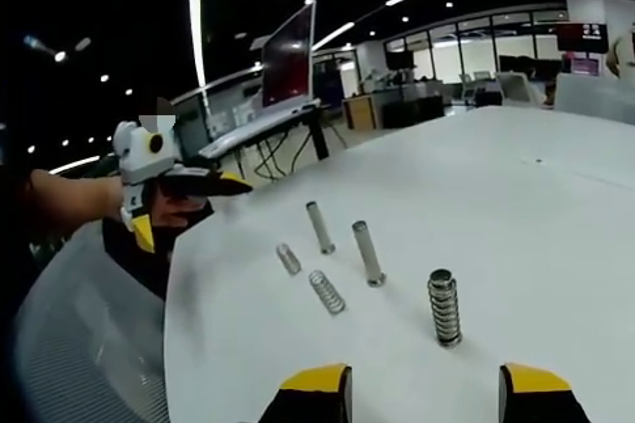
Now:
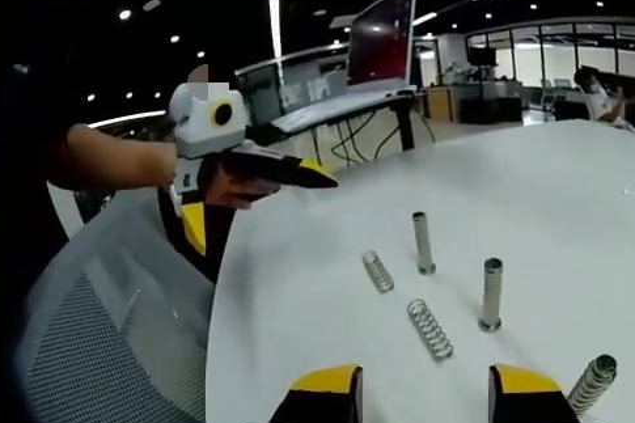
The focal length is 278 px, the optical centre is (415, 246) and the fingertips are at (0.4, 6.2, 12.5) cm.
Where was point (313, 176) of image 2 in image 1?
[233, 185]
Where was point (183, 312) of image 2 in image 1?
[140, 330]
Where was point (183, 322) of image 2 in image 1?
[141, 340]
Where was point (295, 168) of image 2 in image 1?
[217, 180]
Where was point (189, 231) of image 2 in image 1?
[141, 239]
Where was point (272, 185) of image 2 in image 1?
[202, 200]
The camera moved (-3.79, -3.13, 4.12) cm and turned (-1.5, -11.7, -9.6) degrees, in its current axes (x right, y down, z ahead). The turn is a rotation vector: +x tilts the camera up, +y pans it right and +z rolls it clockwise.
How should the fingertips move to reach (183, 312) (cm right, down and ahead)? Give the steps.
Match in image 1: (140, 330)
Lens distortion: too large to triangulate
Depth by eye ≈ 21.3 cm
Right of the camera ≈ -24.7 cm
Down from the camera ≈ 7.0 cm
From the fingertips = (right, down, depth) − fingertips = (-24.7, 7.0, 21.3) − (0.4, 6.2, 12.5) = (-25.1, 0.8, 8.8) cm
If I closed now, would that point be between the fingertips? no
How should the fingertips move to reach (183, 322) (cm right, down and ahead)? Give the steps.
Match in image 1: (141, 340)
Lens distortion: too large to triangulate
Depth by eye ≈ 20.4 cm
Right of the camera ≈ -23.9 cm
Down from the camera ≈ 7.9 cm
From the fingertips = (right, down, depth) − fingertips = (-23.9, 7.9, 20.4) − (0.4, 6.2, 12.5) = (-24.3, 1.7, 7.9) cm
If I closed now, would that point be between the fingertips? no
